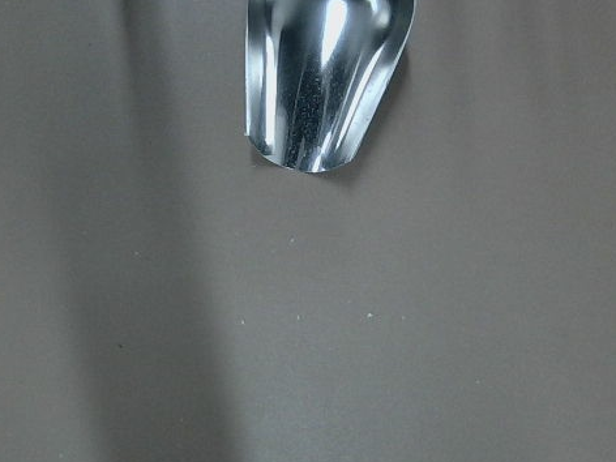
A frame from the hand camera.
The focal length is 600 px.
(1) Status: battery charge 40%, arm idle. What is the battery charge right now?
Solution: The battery charge is 40%.
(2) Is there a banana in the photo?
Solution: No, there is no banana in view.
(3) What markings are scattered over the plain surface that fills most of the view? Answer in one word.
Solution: Specks
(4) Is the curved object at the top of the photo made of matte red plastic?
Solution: No, it is shiny and silver, and it looks like metal.
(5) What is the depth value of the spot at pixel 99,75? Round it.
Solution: 38 cm
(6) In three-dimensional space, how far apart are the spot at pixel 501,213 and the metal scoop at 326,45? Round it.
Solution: 15 cm
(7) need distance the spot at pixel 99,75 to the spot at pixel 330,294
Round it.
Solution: 20 cm
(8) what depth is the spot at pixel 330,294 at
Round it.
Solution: 39 cm
